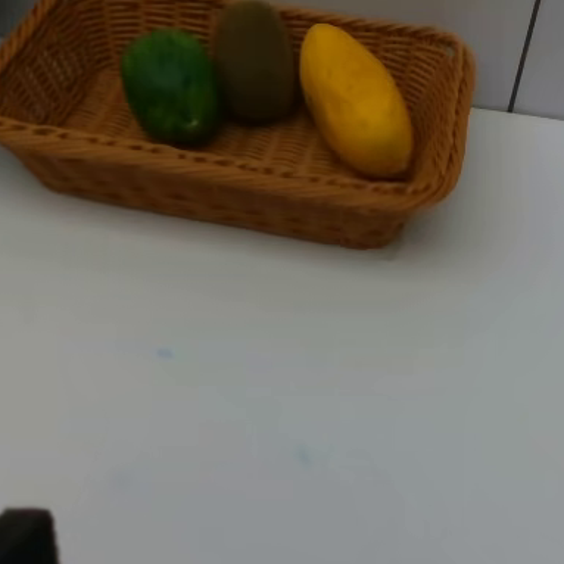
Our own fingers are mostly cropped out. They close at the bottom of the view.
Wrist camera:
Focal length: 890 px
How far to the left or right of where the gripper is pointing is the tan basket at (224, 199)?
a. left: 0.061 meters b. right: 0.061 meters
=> a. left: 0.061 meters
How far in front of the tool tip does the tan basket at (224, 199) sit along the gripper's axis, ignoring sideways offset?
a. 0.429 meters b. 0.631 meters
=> a. 0.429 meters
